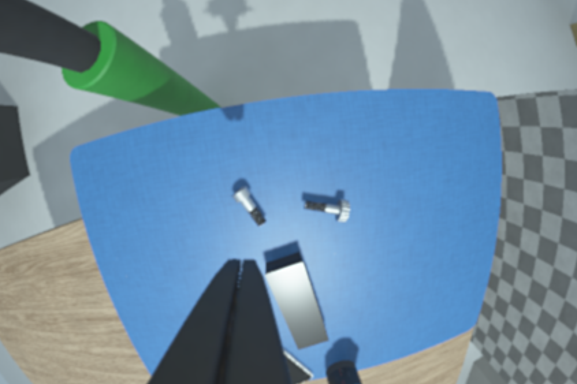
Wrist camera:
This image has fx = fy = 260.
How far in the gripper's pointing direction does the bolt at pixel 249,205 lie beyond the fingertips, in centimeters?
Approximately 13.3 centimeters
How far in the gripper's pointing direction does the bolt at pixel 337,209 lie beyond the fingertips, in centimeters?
Approximately 13.0 centimeters
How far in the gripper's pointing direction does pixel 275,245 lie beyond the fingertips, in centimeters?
Approximately 14.7 centimeters
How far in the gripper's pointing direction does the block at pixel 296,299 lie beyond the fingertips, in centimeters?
Approximately 11.7 centimeters
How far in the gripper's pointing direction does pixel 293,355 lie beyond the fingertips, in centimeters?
Approximately 14.4 centimeters
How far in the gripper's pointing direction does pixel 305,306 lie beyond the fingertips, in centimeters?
Approximately 11.7 centimeters
